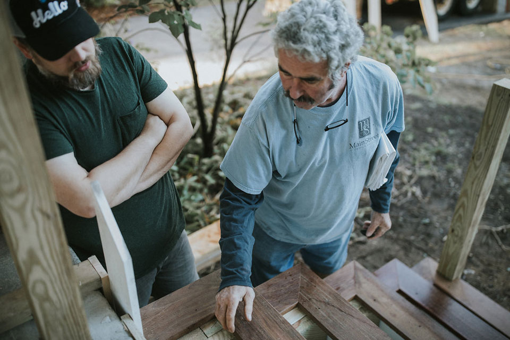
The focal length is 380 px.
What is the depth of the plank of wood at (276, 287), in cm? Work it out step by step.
Endpoints: (255, 293), (302, 267)
True span: about 23.3 cm
Span in the image = sqrt((302 - 255)^2 + (293 - 267)^2) = 54 px
Depth = focal length * true span / span in the image = 380 * 23.3 / 54 = 164.0 cm
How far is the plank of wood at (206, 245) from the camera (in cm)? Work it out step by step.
Endpoints: (218, 220), (198, 271)
True span: about 42.1 cm
Span in the image = sqrt((218 - 198)^2 + (271 - 220)^2) = 55 px
Depth = focal length * true span / span in the image = 380 * 42.1 / 55 = 290.9 cm
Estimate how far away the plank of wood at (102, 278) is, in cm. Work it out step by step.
Endpoints: (90, 257), (113, 304)
True span: about 16.1 cm
Span in the image = sqrt((113 - 90)^2 + (304 - 257)^2) = 52 px
Depth = focal length * true span / span in the image = 380 * 16.1 / 52 = 117.7 cm
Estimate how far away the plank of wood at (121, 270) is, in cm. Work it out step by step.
Endpoints: (100, 187), (129, 332)
True span: about 37.5 cm
Span in the image = sqrt((129 - 100)^2 + (332 - 187)^2) = 148 px
Depth = focal length * true span / span in the image = 380 * 37.5 / 148 = 96.3 cm
